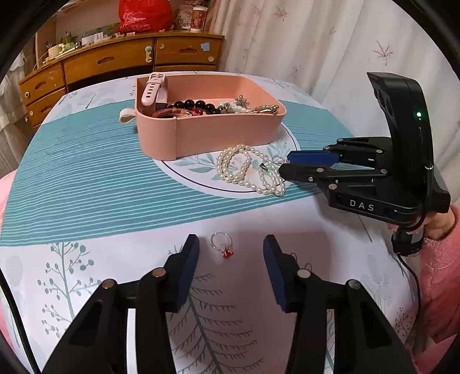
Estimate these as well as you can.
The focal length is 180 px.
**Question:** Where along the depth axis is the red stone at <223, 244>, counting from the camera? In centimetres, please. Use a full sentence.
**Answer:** Along the camera's viewing axis, the red stone at <223, 244> is 13.4cm out.

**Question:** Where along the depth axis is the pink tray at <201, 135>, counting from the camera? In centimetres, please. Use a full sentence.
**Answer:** Along the camera's viewing axis, the pink tray at <201, 135> is 16.3cm out.

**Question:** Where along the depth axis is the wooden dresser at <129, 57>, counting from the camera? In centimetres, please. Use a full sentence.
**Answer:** Along the camera's viewing axis, the wooden dresser at <129, 57> is 55.1cm out.

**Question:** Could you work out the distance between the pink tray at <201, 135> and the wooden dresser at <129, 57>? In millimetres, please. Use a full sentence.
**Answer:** Measured point to point, the pink tray at <201, 135> and the wooden dresser at <129, 57> are 841mm apart.

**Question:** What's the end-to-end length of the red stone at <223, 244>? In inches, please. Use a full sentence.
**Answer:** Physically, the red stone at <223, 244> is about 0.8in in length.

